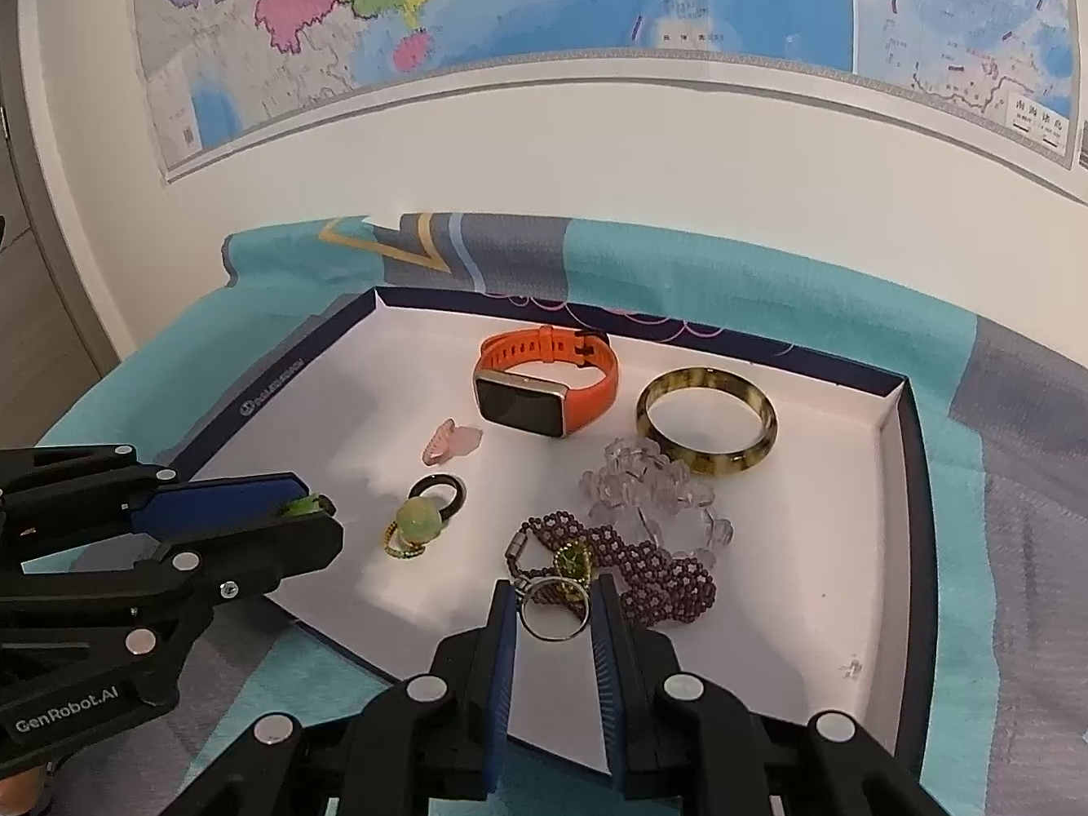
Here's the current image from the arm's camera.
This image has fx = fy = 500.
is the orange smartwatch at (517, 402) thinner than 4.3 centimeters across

No

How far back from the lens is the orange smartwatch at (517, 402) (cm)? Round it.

21 centimeters.

